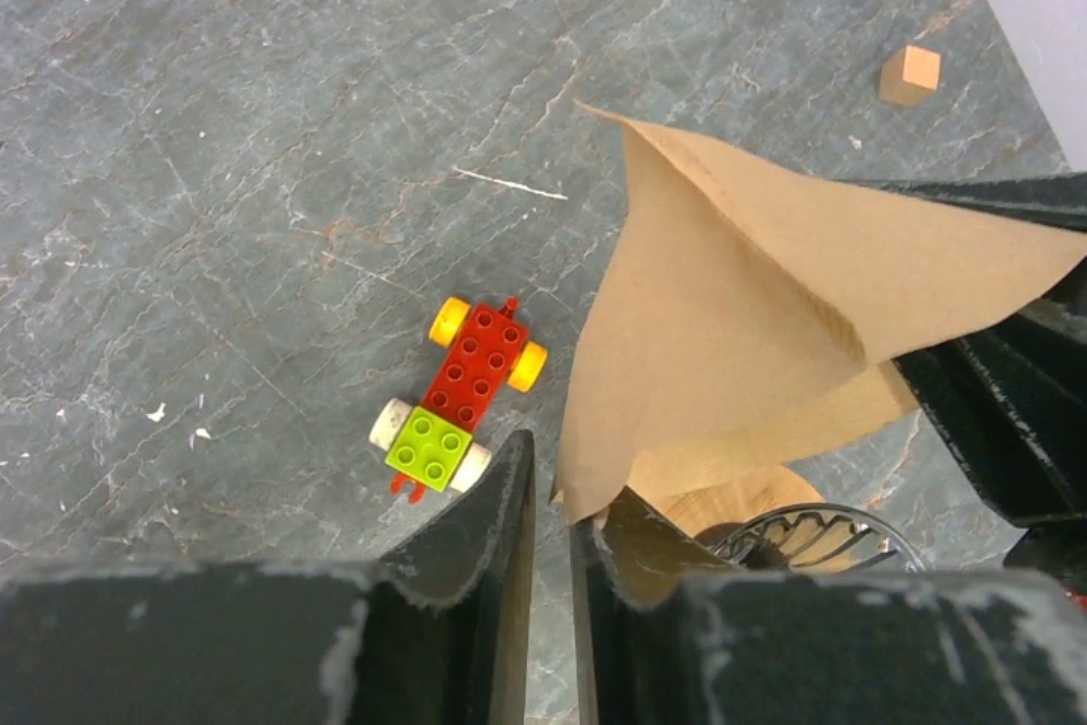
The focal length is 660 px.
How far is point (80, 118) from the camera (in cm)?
35.0
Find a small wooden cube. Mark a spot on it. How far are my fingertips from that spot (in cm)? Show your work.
Where the fingertips would meet: pixel (549, 446), depth ~ 14.9 cm
Small wooden cube: pixel (909, 71), depth ~ 41.3 cm
Ahead = object depth - fingertip depth = 41.3 - 14.9 = 26.4 cm
Right of the fingertips ~ 22.6 cm
Down from the fingertips ~ -20.5 cm
Total distance = sqrt(ahead**2 + right**2 + down**2) = sqrt(26.4**2 + 22.6**2 + (-20.5)**2) = 40.3 cm
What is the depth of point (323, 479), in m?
0.355
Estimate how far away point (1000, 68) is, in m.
0.454
